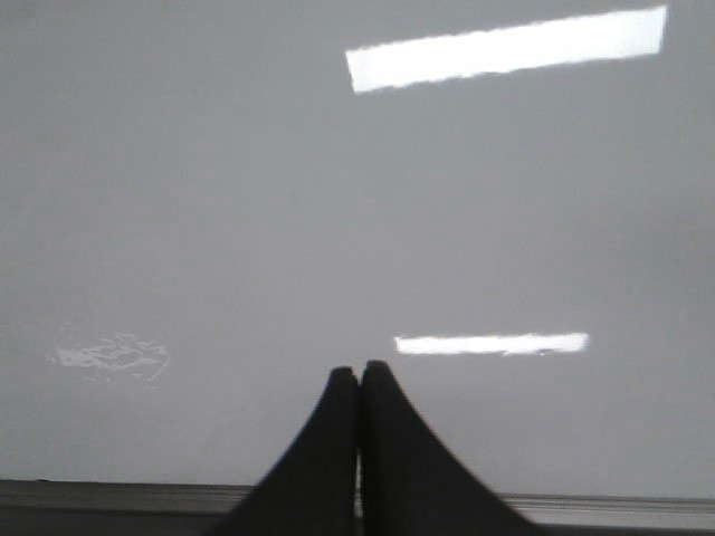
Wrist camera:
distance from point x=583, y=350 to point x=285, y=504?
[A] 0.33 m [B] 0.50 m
[A] 0.33 m
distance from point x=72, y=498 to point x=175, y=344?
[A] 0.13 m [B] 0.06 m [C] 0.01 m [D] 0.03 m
[A] 0.13 m
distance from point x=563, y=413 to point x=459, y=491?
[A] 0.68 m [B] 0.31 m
[B] 0.31 m
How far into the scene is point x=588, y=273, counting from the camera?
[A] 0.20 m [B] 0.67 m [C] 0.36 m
[C] 0.36 m
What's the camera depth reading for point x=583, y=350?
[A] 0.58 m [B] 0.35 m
[B] 0.35 m
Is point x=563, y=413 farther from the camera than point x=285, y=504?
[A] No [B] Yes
[B] Yes
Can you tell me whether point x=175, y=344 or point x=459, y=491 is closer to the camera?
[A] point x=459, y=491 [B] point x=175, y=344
[A] point x=459, y=491
